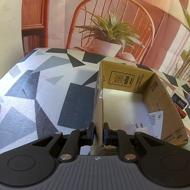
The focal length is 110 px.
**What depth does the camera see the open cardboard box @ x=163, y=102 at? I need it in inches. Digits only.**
8.1

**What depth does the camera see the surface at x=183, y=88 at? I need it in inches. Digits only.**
18.2

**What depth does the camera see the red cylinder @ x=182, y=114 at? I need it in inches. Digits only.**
11.1

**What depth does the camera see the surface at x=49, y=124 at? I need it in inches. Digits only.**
8.5

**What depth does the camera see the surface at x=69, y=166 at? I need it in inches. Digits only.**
1.9

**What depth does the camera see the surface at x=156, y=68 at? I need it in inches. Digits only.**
21.3

